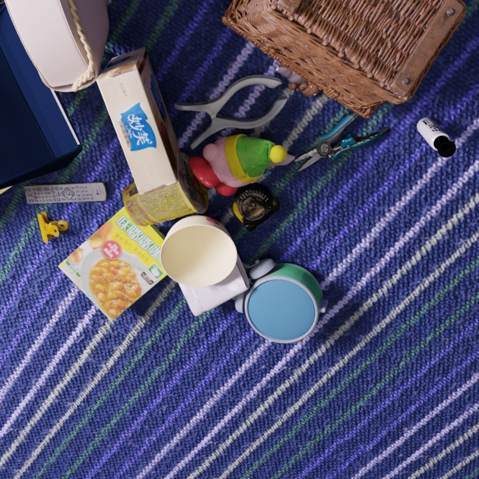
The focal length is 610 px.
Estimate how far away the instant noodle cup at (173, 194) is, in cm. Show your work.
Endpoints: (131, 217), (197, 179)
Actual span ≈ 11.7 cm
Apparent span = √((197 - 131)² + (217 - 179)²) = 76 px
Depth = focal length × actual span / apparent span = 610 × 11.7 / 76 = 93.9 cm
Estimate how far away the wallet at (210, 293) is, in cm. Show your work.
Endpoints: (186, 300), (247, 272)
Actual span ≈ 11.1 cm
Apparent span = √((247 - 186)² + (300 - 272)²) = 67 px
Depth = focal length × actual span / apparent span = 610 × 11.1 / 67 = 101.1 cm
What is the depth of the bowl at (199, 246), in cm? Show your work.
Endpoints: (160, 253), (237, 253)
Actual span ≈ 12.1 cm
Apparent span = 237 - 160 = 77 px
Depth = focal length × actual span / apparent span = 610 × 12.1 / 77 = 95.9 cm
